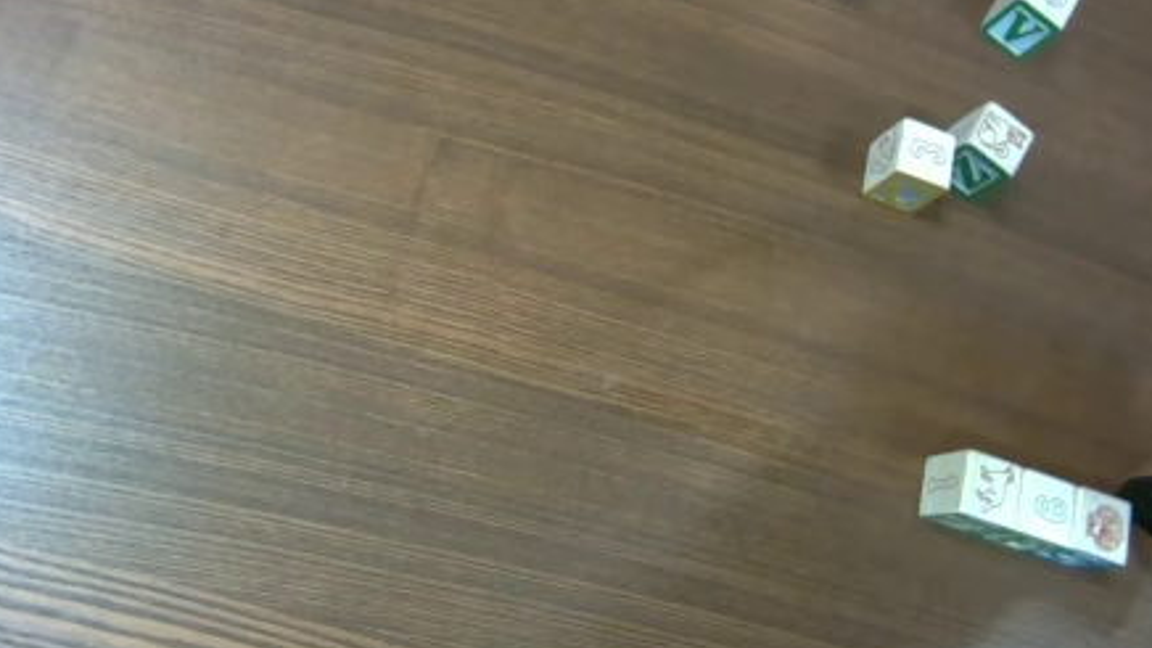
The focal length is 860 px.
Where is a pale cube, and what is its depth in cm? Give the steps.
Position in the image: (997, 138)
Opposite edges: (952, 128), (1013, 174)
Apparent span = sqrt((1013 - 952)**2 + (174 - 128)**2) = 76 px
Actual span ~ 3.7 cm
Distance from the camera = focal length * actual span / apparent span = 860 * 3.7 / 76 = 41.9 cm
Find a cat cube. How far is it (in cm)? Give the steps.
Position in the image: (1002, 503)
Opposite edges: (925, 476), (1126, 543)
Apparent span = sqrt((1126 - 925)**2 + (543 - 476)**2) = 212 px
Actual span ~ 9.4 cm
Distance from the camera = focal length * actual span / apparent span = 860 * 9.4 / 212 = 38.1 cm
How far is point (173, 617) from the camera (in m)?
0.330
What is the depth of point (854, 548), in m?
0.395
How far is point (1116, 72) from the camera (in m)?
0.490
